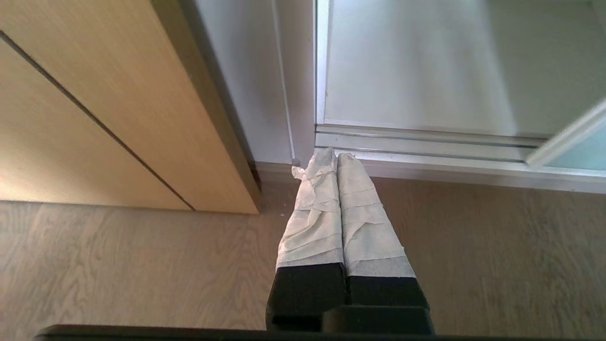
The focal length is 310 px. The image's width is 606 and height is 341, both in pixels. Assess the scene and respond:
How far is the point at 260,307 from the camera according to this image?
61.9 cm
